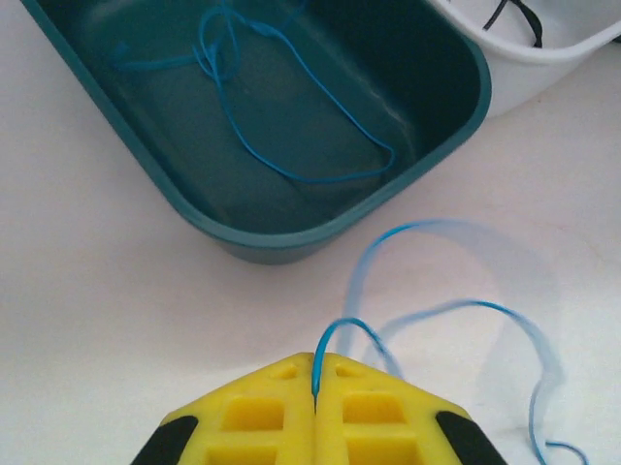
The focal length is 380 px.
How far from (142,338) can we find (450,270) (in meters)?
0.163

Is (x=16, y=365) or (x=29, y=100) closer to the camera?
(x=16, y=365)

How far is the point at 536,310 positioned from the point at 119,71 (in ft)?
0.921

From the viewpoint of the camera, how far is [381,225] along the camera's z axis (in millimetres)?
216

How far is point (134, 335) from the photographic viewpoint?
0.598 ft

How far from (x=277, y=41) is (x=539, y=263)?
8.45 inches

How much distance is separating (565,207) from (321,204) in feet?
0.496

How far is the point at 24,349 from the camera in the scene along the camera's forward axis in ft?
0.575

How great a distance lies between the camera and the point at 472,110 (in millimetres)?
174

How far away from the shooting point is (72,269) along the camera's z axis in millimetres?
190

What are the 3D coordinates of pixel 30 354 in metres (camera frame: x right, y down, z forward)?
(-0.130, 0.057, 0.175)

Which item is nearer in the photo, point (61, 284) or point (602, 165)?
point (61, 284)

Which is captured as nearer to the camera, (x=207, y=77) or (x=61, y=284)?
(x=61, y=284)

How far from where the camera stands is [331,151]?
0.227 metres

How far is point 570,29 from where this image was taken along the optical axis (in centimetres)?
27.3

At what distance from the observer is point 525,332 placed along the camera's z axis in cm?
20.1

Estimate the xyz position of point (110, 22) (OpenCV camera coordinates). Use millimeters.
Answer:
(-130, -135, 244)
